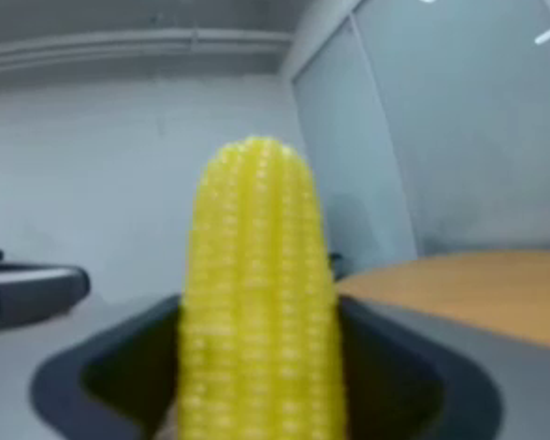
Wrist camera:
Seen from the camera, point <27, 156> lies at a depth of 2.04 meters.
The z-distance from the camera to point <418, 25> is 1.17 meters.
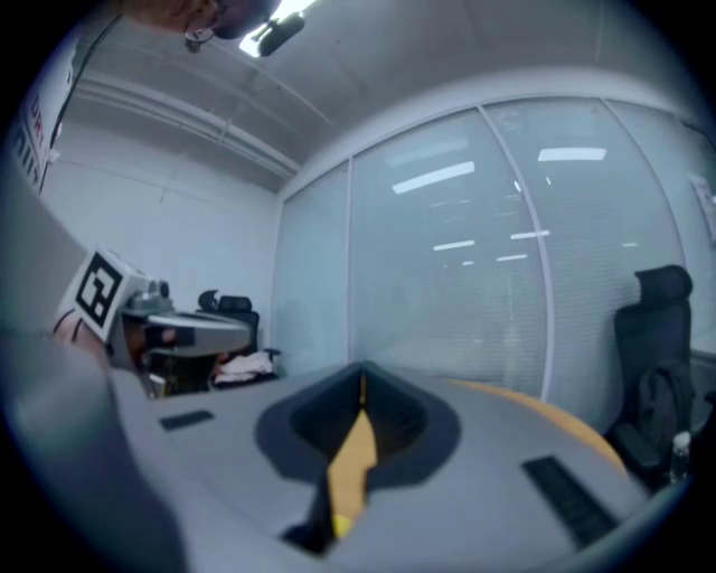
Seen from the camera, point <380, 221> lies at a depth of 1.02 meters.
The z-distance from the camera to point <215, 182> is 1.38 meters.
